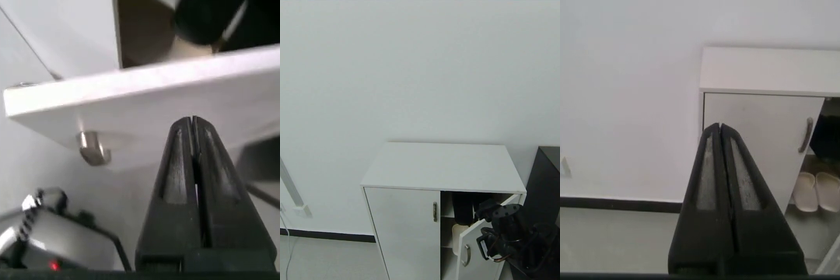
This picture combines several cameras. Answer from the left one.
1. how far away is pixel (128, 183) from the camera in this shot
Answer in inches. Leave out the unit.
36.5
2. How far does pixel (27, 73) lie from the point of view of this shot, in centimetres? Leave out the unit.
94.3
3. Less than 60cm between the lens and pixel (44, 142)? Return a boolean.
False
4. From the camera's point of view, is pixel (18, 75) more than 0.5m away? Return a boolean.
True
